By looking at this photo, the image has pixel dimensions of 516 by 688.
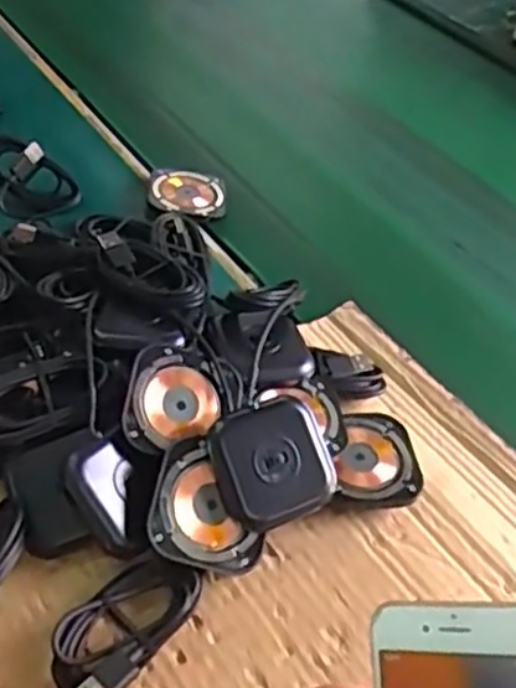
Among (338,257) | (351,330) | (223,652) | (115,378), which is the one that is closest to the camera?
(223,652)

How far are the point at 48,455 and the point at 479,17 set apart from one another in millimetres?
686

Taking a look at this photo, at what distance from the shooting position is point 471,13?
2.791ft

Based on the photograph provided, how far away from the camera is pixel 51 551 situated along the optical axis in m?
0.402

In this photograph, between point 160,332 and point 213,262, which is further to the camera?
point 213,262

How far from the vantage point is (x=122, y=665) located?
0.355 m

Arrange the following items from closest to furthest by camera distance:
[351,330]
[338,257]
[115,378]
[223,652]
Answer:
[223,652]
[115,378]
[351,330]
[338,257]

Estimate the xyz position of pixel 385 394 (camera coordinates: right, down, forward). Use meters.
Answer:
(0.076, 0.030, 0.485)

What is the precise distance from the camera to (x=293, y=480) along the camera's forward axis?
0.403 m

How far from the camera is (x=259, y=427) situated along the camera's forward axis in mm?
403

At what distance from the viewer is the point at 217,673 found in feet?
1.226

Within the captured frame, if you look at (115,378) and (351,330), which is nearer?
(115,378)

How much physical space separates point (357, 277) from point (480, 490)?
0.706ft

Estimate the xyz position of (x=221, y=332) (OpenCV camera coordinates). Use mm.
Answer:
(-22, -7, 476)

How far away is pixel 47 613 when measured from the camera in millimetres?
382

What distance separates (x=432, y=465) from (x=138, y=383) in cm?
17.3

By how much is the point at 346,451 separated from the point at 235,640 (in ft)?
0.373

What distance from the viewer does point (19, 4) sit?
1.220 m

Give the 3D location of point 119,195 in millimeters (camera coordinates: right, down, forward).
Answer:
(-106, -114, 599)

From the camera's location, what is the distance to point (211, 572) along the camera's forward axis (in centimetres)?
39.8

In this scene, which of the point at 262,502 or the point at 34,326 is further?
the point at 34,326

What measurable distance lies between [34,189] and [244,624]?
35.0 cm

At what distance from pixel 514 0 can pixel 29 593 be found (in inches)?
31.38
